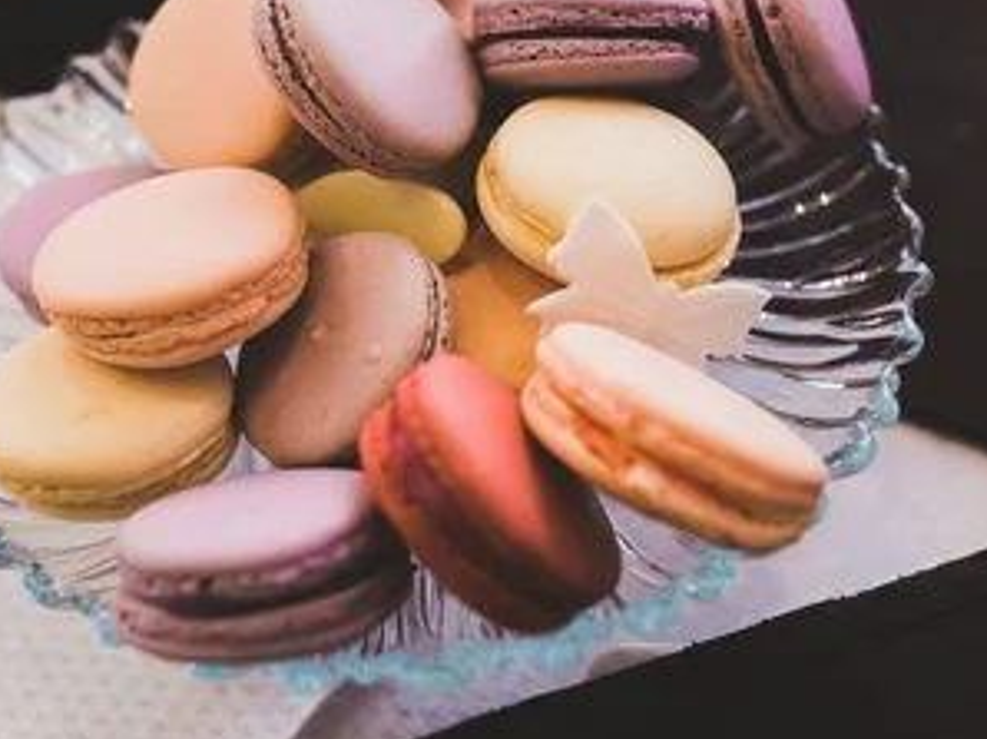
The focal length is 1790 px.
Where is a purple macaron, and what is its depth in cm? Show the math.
Pixel: (259, 568)
Edge pixels: (117, 591), (405, 548)
Size in pixels = sqrt((405 - 117)^2 + (591 - 548)^2) = 291 px
Actual size ≈ 4.3 cm
Depth = focal length * actual size / size in pixels = 1790 * 4.3 / 291 = 26.5 cm
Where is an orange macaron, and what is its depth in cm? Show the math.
Pixel: (670, 439)
Edge pixels: (538, 366), (813, 518)
Size in pixels = sqrt((813 - 538)^2 + (518 - 366)^2) = 314 px
Actual size ≈ 4.6 cm
Depth = focal length * actual size / size in pixels = 1790 * 4.6 / 314 = 26.2 cm
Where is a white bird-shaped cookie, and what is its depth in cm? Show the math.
Pixel: (640, 293)
Edge pixels: (551, 256), (746, 333)
Size in pixels = sqrt((746 - 551)^2 + (333 - 256)^2) = 210 px
Actual size ≈ 3.4 cm
Depth = focal length * actual size / size in pixels = 1790 * 3.4 / 210 = 29.0 cm
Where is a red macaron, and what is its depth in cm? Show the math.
Pixel: (488, 498)
Edge pixels: (395, 389), (581, 611)
Size in pixels = sqrt((581 - 395)^2 + (611 - 389)^2) = 290 px
Actual size ≈ 4.2 cm
Depth = focal length * actual size / size in pixels = 1790 * 4.2 / 290 = 25.9 cm
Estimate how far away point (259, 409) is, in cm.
30.1
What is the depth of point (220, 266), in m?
0.295
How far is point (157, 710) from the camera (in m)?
0.333
